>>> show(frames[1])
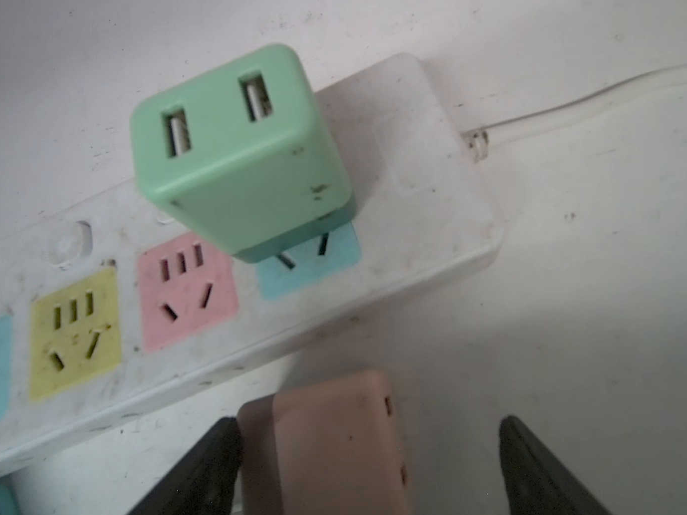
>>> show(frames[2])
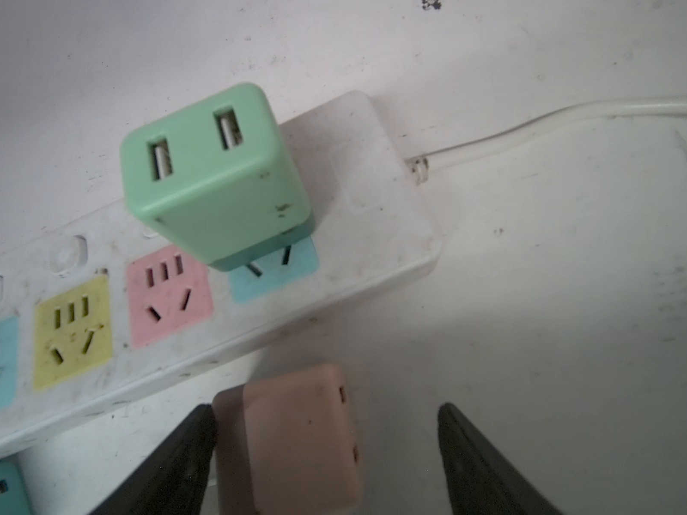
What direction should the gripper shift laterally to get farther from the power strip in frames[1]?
right

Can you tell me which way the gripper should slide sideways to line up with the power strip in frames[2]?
left

